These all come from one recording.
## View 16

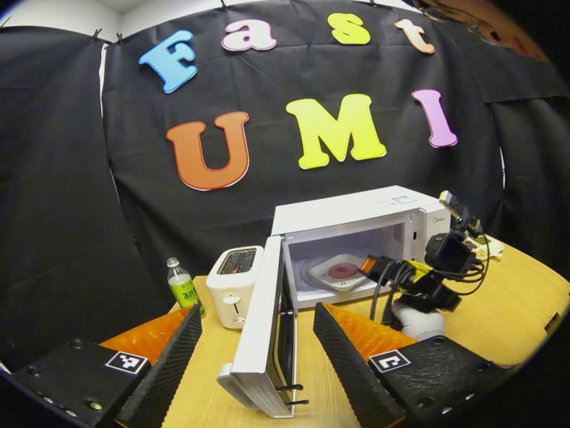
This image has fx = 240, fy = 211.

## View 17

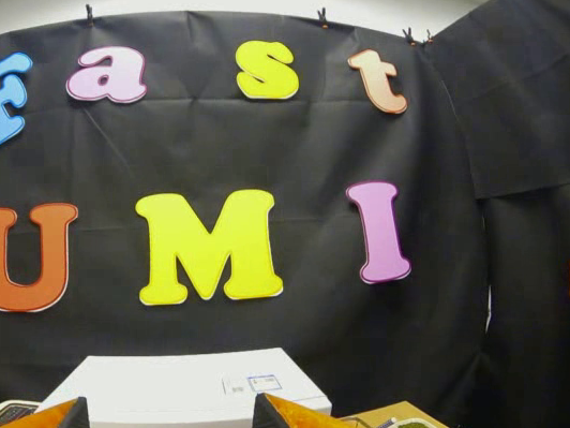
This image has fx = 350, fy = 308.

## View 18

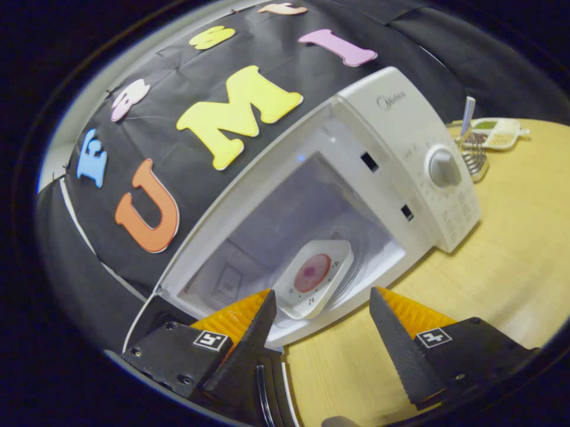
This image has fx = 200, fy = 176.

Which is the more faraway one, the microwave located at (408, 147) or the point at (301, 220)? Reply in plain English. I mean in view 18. Of the microwave located at (408, 147) and the point at (301, 220), the one sitting further away is the point at (301, 220).
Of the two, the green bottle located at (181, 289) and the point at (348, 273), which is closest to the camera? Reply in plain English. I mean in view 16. Between the green bottle located at (181, 289) and the point at (348, 273), the one that comes first in depth is the green bottle located at (181, 289).
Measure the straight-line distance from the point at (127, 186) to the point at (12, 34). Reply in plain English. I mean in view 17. The 3D distance between the point at (127, 186) and the point at (12, 34) comes to 0.744 m.
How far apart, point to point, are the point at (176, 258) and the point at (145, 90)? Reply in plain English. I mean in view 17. Between the point at (176, 258) and the point at (145, 90), the distance is 0.506 m.
